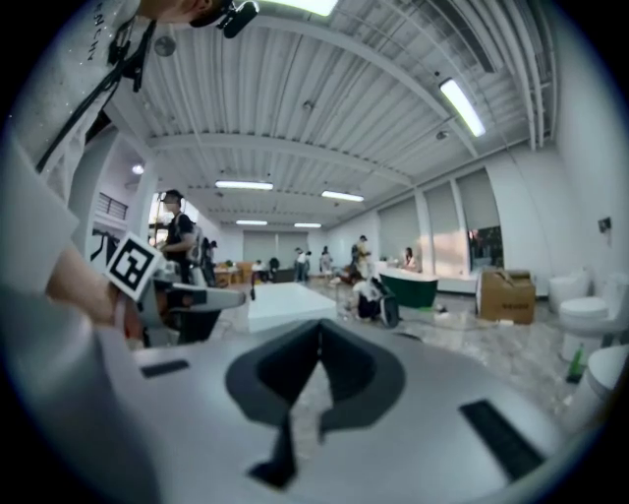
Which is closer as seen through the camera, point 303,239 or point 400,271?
point 400,271

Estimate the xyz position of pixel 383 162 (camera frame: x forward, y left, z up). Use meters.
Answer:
(2.728, -1.372, 1.786)

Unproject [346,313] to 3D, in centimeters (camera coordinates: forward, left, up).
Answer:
(242.3, -48.2, -114.8)

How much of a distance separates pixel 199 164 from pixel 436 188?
214.88 inches

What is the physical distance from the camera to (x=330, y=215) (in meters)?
5.960

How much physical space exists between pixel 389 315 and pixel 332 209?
176.83 inches

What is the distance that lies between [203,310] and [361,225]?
5.681 metres

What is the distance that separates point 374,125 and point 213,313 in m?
2.746

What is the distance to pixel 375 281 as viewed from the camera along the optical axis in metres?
2.027

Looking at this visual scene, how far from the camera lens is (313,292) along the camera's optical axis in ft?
5.715

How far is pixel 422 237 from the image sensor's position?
331.1cm

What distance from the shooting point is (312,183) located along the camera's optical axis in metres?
3.676

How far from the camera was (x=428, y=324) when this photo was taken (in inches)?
62.10

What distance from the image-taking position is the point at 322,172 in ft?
10.490

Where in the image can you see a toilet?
(586, 318)

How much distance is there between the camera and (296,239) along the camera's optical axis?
6193 millimetres

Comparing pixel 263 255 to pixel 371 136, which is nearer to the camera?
pixel 371 136

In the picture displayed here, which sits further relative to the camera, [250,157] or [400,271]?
[400,271]
